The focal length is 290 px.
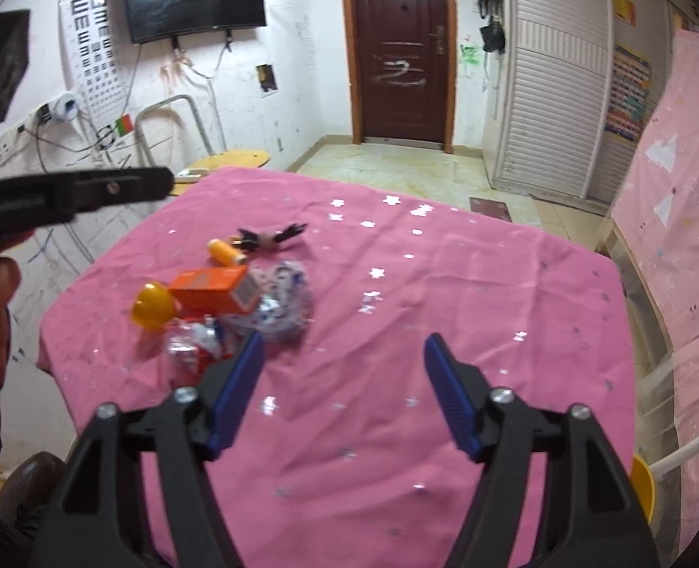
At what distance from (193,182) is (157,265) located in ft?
2.569

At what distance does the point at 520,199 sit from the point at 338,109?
1.716m

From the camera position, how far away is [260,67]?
4.501ft

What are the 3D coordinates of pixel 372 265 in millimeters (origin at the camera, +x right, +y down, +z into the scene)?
(19, -16, 249)

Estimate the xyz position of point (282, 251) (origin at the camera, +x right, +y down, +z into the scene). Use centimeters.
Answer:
(-6.3, -3.0, 26.9)

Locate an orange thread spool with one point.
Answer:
[225, 251]

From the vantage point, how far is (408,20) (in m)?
1.586

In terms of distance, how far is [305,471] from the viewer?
5.40 inches

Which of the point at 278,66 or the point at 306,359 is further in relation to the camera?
the point at 278,66

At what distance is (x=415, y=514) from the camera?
11.5 cm

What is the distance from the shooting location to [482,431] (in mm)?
67

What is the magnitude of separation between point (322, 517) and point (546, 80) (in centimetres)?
208.2

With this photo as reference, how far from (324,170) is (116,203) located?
7.179 ft

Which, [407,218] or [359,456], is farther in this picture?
[407,218]

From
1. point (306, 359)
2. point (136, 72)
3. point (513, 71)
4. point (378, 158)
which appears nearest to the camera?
point (306, 359)

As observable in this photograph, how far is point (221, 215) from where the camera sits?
32.3cm

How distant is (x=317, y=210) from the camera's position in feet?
1.024

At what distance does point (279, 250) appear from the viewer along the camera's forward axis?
0.270 m
